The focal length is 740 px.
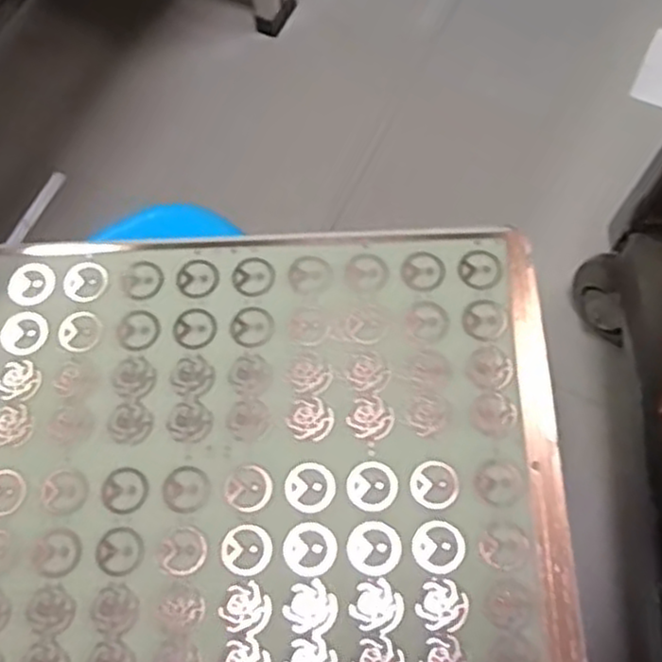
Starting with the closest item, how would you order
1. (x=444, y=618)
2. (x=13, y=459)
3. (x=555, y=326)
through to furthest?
(x=444, y=618)
(x=13, y=459)
(x=555, y=326)

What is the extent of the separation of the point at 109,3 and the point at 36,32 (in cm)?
11.7

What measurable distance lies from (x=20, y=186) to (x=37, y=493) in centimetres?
83.7

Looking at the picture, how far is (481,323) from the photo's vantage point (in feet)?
1.637

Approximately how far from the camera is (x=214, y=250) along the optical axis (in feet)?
1.743

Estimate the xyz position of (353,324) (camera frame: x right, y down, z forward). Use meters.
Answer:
(0.015, -0.004, 0.494)

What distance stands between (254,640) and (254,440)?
12.1cm

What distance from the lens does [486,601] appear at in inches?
17.05

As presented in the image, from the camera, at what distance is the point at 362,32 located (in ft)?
4.020

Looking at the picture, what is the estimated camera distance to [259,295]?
511 mm

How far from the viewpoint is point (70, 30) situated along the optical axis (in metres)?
1.135

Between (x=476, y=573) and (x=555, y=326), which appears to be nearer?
(x=476, y=573)

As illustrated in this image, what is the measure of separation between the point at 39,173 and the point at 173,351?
0.818m

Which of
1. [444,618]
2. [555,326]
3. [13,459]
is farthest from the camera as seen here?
[555,326]

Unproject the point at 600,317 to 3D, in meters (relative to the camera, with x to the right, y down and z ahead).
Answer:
(0.337, -0.016, 0.926)

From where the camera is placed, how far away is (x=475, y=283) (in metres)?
0.508

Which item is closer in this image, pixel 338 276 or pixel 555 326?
pixel 338 276

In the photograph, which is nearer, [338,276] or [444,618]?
[444,618]

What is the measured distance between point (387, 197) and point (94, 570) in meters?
0.770

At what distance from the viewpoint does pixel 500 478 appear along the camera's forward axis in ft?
1.506

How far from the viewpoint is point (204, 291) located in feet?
1.693

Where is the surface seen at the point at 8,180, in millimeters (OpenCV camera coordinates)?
(-504, -234, 1162)

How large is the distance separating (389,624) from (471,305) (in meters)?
0.213
